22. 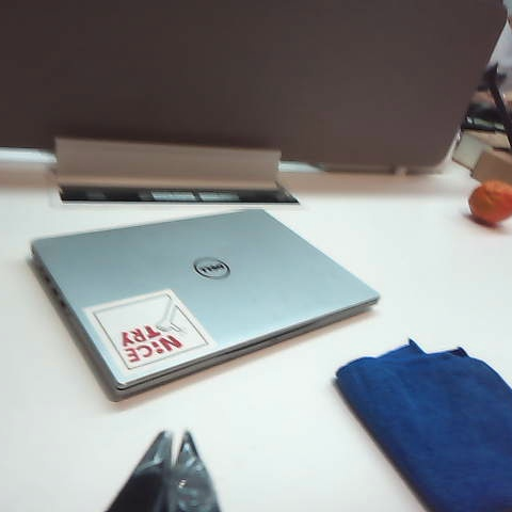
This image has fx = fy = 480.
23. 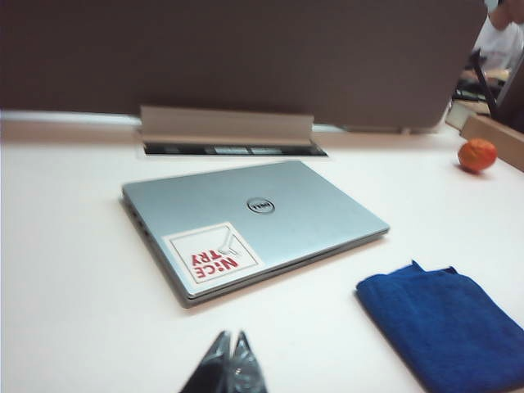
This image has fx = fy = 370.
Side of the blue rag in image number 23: right.
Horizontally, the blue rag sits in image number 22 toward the right.
